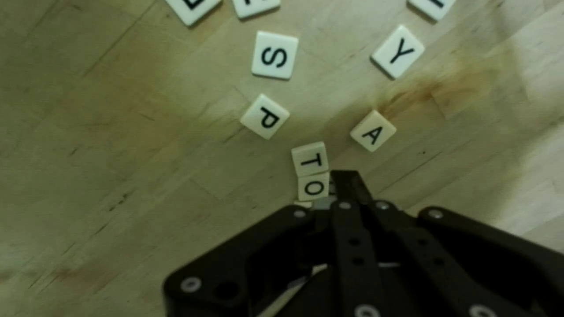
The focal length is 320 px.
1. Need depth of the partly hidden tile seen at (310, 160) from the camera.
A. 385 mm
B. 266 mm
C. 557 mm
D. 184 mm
D
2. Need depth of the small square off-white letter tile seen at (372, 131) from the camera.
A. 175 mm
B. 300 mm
A
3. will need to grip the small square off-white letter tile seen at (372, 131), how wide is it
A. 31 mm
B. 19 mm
B
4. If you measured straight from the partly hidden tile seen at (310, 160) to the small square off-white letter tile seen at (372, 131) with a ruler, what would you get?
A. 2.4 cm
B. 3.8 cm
B
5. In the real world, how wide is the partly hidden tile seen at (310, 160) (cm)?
1.9 cm
